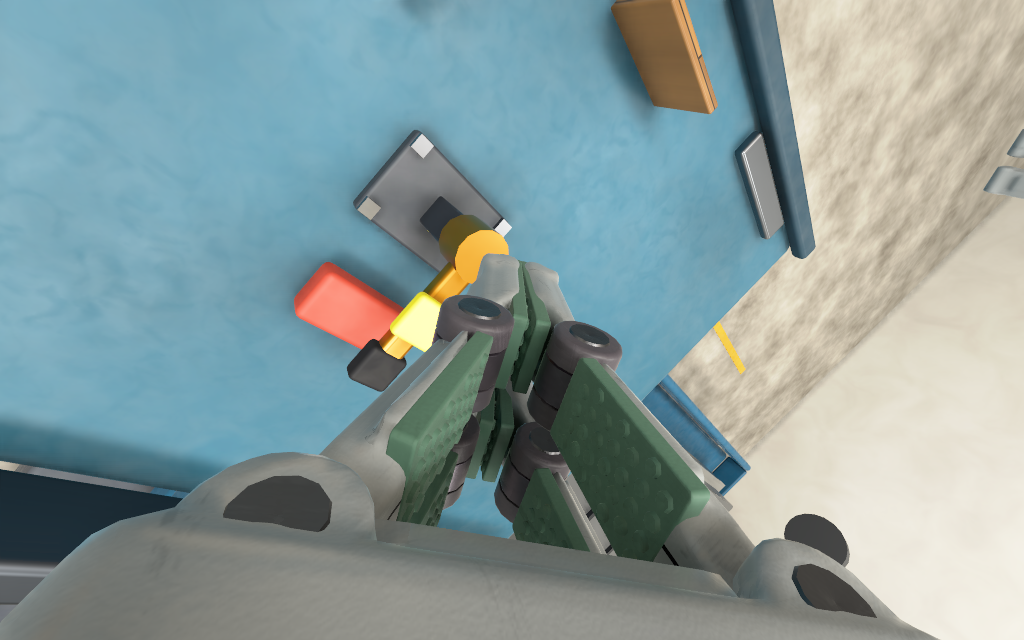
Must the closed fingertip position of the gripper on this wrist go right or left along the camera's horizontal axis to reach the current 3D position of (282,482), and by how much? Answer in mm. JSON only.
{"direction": "left", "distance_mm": 17}

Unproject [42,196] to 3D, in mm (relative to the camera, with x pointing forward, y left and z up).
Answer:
(314, 358, 94)

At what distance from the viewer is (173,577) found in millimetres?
27

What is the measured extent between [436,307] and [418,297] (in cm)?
1.8

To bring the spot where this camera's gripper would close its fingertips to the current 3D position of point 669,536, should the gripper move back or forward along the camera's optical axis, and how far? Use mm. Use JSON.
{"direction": "back", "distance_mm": 72}

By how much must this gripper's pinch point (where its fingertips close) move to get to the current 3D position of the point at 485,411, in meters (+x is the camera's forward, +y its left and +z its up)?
(-0.022, 0.004, -0.015)

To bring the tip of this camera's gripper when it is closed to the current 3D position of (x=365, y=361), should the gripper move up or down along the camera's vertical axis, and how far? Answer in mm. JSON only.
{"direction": "down", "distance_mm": 28}

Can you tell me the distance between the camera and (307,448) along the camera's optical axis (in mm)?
541

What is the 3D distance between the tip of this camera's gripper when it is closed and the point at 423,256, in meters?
0.357

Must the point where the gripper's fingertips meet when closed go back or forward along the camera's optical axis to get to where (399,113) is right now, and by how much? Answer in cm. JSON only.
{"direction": "forward", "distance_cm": 26.7}

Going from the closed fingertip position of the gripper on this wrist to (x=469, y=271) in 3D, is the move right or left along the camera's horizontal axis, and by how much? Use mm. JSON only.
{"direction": "left", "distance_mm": 34}

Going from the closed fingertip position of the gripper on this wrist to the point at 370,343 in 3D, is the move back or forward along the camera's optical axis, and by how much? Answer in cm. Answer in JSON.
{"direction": "forward", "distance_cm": 24.1}

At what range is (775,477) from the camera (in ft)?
12.094

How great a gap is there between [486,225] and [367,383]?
0.588 ft

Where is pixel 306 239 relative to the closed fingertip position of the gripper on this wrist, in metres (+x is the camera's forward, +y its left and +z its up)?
(0.285, 0.203, 0.090)

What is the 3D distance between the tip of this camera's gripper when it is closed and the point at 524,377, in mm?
32

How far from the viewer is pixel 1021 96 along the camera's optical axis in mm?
2821

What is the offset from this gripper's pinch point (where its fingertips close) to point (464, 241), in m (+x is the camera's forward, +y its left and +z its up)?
(0.218, 0.037, 0.075)

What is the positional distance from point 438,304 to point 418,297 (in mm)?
19

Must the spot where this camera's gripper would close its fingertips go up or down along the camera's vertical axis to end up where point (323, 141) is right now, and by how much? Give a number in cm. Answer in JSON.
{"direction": "up", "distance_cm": 17.3}
